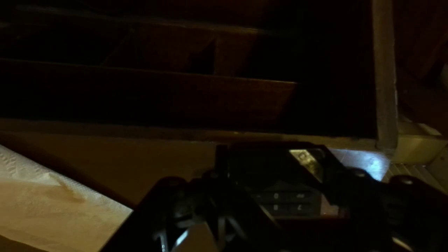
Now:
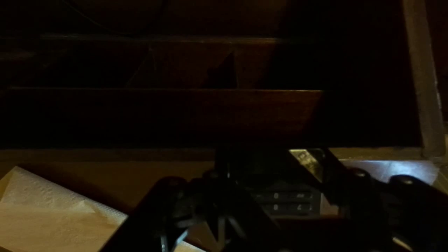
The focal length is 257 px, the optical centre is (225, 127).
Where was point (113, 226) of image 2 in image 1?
[80, 201]
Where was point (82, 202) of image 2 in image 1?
[46, 174]
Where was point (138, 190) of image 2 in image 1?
[104, 166]
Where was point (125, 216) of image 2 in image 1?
[92, 191]
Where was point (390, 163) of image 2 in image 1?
[346, 152]
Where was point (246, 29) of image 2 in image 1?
[229, 17]
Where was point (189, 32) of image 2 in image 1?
[172, 15]
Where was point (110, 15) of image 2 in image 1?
out of view
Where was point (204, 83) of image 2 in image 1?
[185, 68]
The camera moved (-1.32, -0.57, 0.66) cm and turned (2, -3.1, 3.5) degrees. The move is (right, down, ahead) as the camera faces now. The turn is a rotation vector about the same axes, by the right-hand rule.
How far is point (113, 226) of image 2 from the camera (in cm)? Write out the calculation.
Match in image 1: (80, 201)
Lens distortion: small
Corrected for the turn = (80, 201) rotated by (-2, 3.1, -3.5) degrees = (101, 217)
Parallax in x = 101 - 113 = -12 px
Pixels from centre = 101 - 225 = -124 px
Depth = (focal length * move right - pixels from centre * move ahead) / parallax = (257 * (-1.32) - (-124) * 0.66) / (-12) = (-339.24 - (-81.84)) / (-12) = -257.4 / (-12) = 21.4 cm
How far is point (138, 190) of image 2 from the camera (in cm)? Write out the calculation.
Match in image 1: (104, 166)
Lens distortion: small
Corrected for the turn = (104, 166) rotated by (-2, 3.1, -3.5) degrees = (123, 181)
Parallax in x = 123 - 138 = -15 px
Pixels from centre = 123 - 225 = -102 px
Depth = (focal length * move right - pixels from centre * move ahead) / parallax = (257 * (-1.32) - (-102) * 0.66) / (-15) = (-339.24 - (-67.32)) / (-15) = -271.92 / (-15) = 18.1 cm
